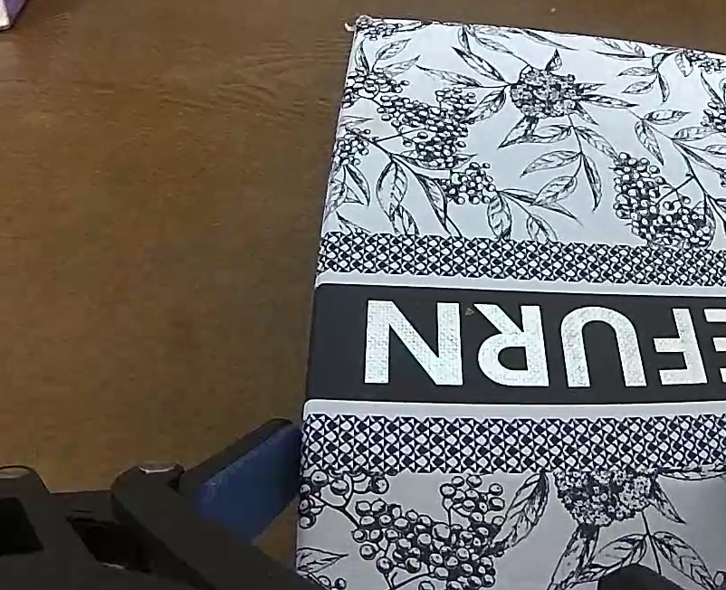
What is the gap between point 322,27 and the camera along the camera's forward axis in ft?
1.24

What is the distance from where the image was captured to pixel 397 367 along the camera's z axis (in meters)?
0.15

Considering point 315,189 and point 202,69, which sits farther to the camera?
point 202,69

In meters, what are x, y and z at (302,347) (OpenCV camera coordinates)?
(-0.025, 0.021, 0.271)

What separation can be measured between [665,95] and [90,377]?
24.3cm

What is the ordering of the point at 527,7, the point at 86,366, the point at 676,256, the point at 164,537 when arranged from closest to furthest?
1. the point at 164,537
2. the point at 676,256
3. the point at 86,366
4. the point at 527,7

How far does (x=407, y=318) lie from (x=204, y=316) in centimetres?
14.4

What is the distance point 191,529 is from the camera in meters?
0.08

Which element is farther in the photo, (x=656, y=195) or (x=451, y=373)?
(x=656, y=195)

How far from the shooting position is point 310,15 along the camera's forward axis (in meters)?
0.38

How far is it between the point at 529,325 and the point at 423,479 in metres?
0.04

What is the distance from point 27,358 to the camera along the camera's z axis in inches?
10.38

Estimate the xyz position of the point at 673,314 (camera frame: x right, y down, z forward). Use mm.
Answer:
(76, 5, 155)

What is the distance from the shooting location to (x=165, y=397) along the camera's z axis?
258 millimetres

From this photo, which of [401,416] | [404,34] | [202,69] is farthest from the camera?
[202,69]

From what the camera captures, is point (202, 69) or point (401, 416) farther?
point (202, 69)

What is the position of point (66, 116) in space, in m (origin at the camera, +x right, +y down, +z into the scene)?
(-0.166, -0.092, 0.335)

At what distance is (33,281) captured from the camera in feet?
0.93

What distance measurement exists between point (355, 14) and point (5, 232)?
0.777 ft

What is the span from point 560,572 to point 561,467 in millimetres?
23

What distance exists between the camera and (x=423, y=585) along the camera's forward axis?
0.12 m

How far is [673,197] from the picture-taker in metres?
0.18

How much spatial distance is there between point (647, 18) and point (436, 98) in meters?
0.30
